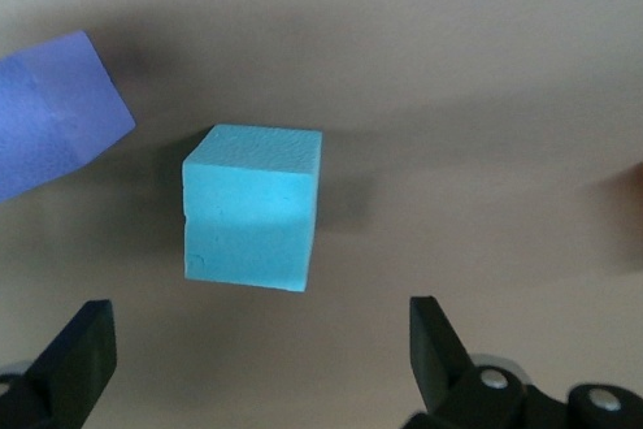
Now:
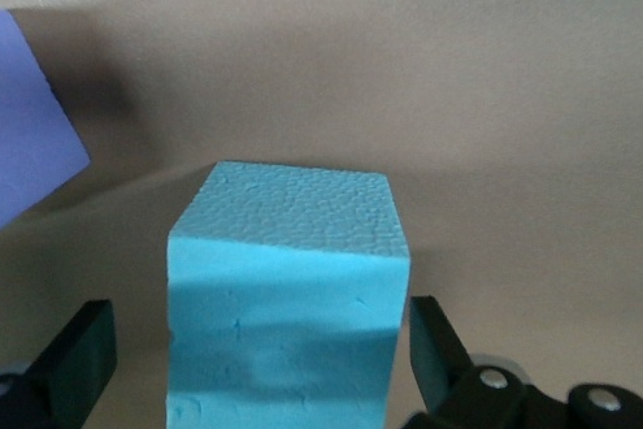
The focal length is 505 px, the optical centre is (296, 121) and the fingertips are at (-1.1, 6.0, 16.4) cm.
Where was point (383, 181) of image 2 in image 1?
[318, 135]
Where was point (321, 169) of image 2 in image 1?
[280, 128]
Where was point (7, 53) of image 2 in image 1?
[85, 59]
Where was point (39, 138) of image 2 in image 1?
[106, 111]
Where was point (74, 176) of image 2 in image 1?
[127, 133]
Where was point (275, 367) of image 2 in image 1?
[243, 237]
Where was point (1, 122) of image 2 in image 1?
[86, 101]
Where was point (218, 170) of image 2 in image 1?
[215, 129]
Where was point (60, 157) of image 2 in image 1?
[118, 122]
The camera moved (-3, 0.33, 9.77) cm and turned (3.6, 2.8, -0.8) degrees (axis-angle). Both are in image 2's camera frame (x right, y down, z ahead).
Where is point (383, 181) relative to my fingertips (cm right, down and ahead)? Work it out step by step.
Same point in image 1: (318, 135)
Lens distortion: small
Corrected for the turn = (318, 135) rotated by (-3.6, -2.8, 0.8) degrees = (293, 167)
Disparity in x = 293 - 383 = -90 px
Pixels from centre = 293 - 296 = -3 px
Depth = (focal length × move right - pixels from centre × move ahead) / disparity = (505 × (-3) - (-3) × 9.77) / (-90) = (-1515 - (-29.31)) / (-90) = -1485.69 / (-90) = 16.5 cm
Right of the camera = (x - centre x) × depth / focal length = (383 - 296) × 16.5 / 505 = 2.8 cm
Down from the camera = (y - centre y) × depth / focal length = (181 - 121) × 16.5 / 505 = 2.0 cm
Offset = (right, down, depth) - fingertips = (2.8, 2.0, 16.5) - (-1.1, 6.0, 16.4) = (3.9, -4.0, 0.1) cm
Would closing now pinch that exact spot? no
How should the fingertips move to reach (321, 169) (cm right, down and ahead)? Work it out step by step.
Same point in image 1: (280, 128)
Lens distortion: small
Corrected for the turn = (280, 128) rotated by (-3.6, -2.8, 0.8) degrees = (255, 159)
Disparity in x = 255 - 321 = -66 px
Pixels from centre = 255 - 296 = -41 px
Depth = (focal length × move right - pixels from centre × move ahead) / disparity = (505 × (-3) - (-41) × 9.77) / (-66) = (-1515 - (-400.57)) / (-66) = -1114.43 / (-66) = 16.9 cm
Right of the camera = (x - centre x) × depth / focal length = (321 - 296) × 16.9 / 505 = 0.8 cm
Down from the camera = (y - centre y) × depth / focal length = (169 - 121) × 16.9 / 505 = 1.6 cm
Offset = (right, down, depth) - fingertips = (0.8, 1.6, 16.9) - (-1.1, 6.0, 16.4) = (1.9, -4.4, 0.5) cm
Would closing now pinch that exact spot? no
